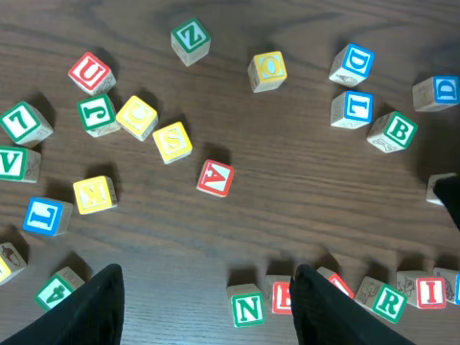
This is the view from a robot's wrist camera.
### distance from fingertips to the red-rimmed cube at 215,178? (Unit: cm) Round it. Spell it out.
twenty centimetres

